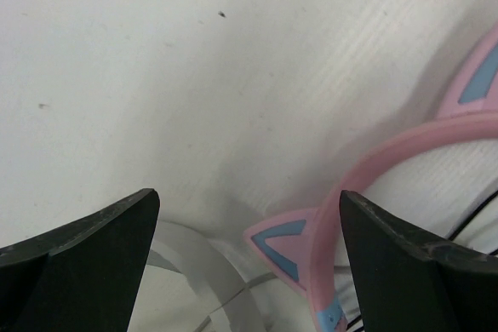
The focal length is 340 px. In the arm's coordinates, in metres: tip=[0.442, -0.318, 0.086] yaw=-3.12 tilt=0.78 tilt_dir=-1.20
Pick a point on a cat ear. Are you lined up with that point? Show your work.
Cat ear: at (277, 239)
Going straight down, the gripper lands at: (283, 172)
Offset right in the image ≈ 0.003 m
Offset up in the image ≈ -0.035 m
Image right, in the arm's axes = (cos(yaw), sin(yaw)) = (cos(-3.12), sin(-3.12)) = (-1.000, -0.022)
Image up, in the arm's axes = (-sin(yaw), cos(yaw)) = (0.022, -1.000)
Move = offset right × image right + offset up × image up = 0.003 × (-1.000, -0.022) + (-0.035) × (0.022, -1.000) = (-0.004, 0.035) m
Target = tip + move = (0.442, -0.318) + (-0.004, 0.035) = (0.438, -0.283) m
Distance to move = √((-0.004)² + 0.035²) = 0.035 m
Lined up (within 0.02 m)? 0.035 ≥ 0.02, so no
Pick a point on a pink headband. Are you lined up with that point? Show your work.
Pink headband: at (489, 101)
Going straight down, the gripper lands at: (283, 172)
Offset right in the image ≈ 0.099 m
Offset up in the image ≈ 0.042 m
Image right, in the arm's axes = (cos(yaw), sin(yaw)) = (cos(-3.12), sin(-3.12)) = (-1.000, -0.022)
Image up, in the arm's axes = (-sin(yaw), cos(yaw)) = (0.022, -1.000)
Move = offset right × image right + offset up × image up = 0.099 × (-1.000, -0.022) + 0.042 × (0.022, -1.000) = (-0.098, -0.044) m
Target = tip + move = (0.442, -0.318) + (-0.098, -0.044) = (0.344, -0.362) m
Distance to move = √((-0.098)² + (-0.044)²) = 0.107 m
Lined up (within 0.02 m)? 0.107 ≥ 0.02, so no
